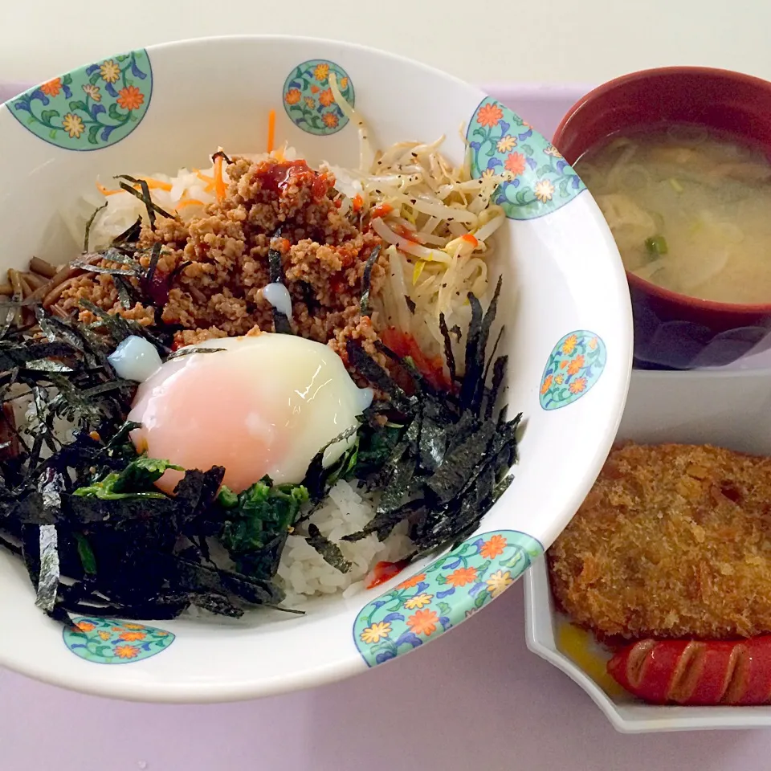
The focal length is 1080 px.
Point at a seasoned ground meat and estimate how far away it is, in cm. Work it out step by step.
Location: (241, 263)
Opposite edges: (63, 289), (383, 253)
Size in pixels = √((383 − 63)² + (289 − 253)²) = 322 px
Actual size ≈ 8.5 cm
Depth = focal length × actual size ÷ size in pixels = 1080 × 8.5 ÷ 322 = 28.5 cm
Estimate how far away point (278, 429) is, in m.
0.263
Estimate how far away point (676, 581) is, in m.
0.280
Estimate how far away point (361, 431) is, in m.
0.274
